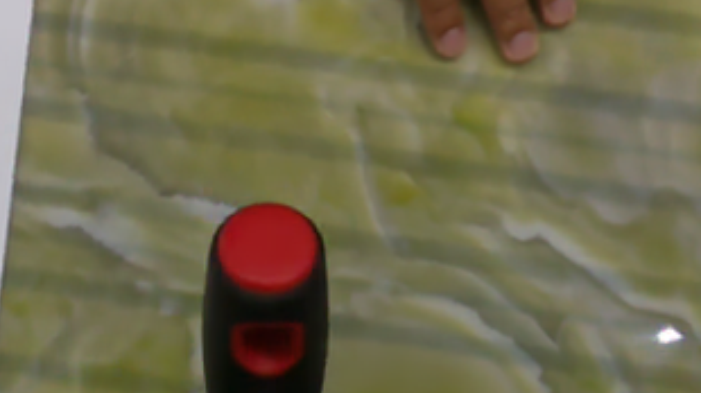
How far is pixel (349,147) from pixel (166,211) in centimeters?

The distance is about 9.0 cm.

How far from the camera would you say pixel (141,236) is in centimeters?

Estimated at 47.2 cm.

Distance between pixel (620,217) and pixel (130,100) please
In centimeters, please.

I'd say 23.3 cm.

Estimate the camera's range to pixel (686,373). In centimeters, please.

Somewhere near 48.4 cm.

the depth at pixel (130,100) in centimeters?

46.8 cm, roughly.

